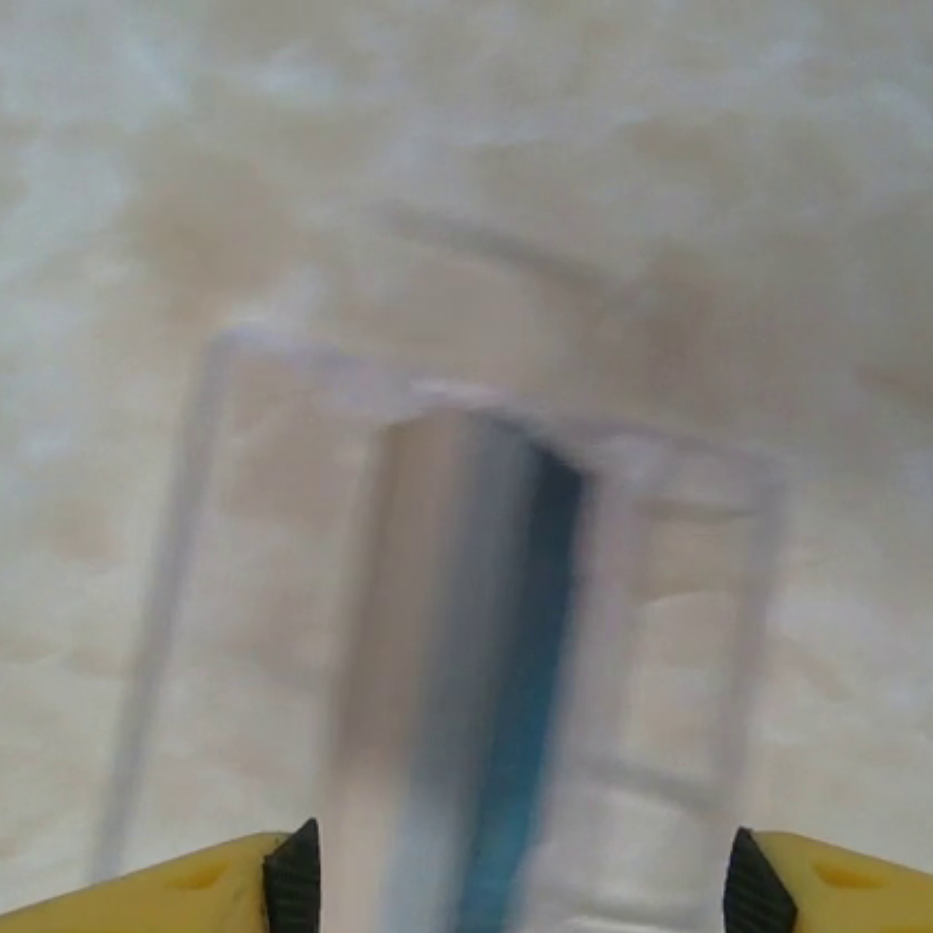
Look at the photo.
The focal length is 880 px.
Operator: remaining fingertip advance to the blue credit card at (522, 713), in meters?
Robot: 0.094
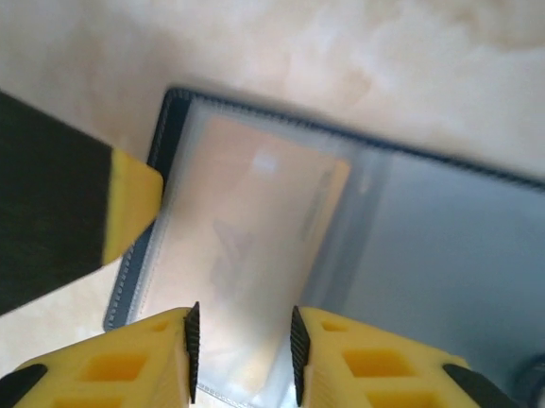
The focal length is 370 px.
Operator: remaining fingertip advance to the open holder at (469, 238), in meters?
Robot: 0.027
